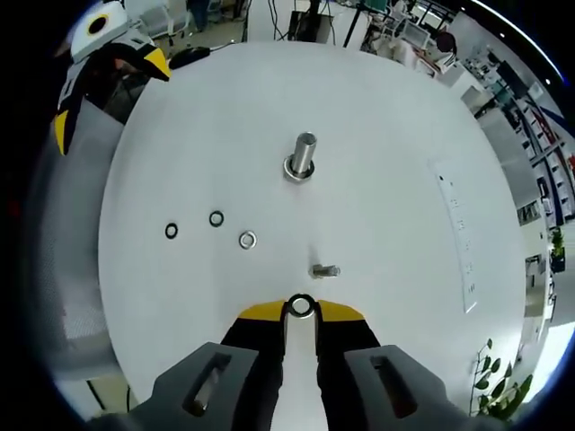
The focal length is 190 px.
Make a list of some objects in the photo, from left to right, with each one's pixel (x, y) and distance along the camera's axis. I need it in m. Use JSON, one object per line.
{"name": "large metal bolt", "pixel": [298, 167], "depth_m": 0.200}
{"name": "small metal bolt", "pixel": [318, 271], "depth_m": 0.177}

